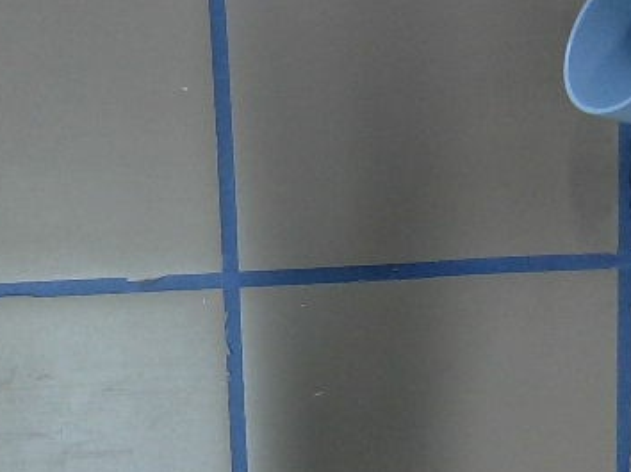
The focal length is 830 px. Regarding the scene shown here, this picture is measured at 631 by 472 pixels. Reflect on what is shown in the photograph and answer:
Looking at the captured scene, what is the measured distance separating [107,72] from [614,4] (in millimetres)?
275

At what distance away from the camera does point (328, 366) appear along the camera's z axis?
1.670ft

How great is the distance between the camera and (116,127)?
0.496m

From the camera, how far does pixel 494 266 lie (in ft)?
1.690

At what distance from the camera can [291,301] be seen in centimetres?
50.6

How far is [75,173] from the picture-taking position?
495 mm

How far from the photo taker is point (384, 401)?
0.512 m

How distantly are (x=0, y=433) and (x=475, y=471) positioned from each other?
0.295 m

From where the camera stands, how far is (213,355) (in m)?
0.504

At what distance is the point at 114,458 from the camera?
501mm

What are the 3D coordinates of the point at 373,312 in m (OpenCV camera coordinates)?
(0.035, 0.047, 0.510)

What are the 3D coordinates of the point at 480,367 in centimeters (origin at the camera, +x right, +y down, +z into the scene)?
(10.1, 8.1, 51.6)

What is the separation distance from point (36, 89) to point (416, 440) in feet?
1.027

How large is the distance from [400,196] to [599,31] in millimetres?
141

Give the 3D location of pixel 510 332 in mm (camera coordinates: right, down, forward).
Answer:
(118, 59, 517)

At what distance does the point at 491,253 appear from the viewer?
0.515 metres

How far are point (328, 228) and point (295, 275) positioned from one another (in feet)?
0.113

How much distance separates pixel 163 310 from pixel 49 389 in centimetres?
8.6
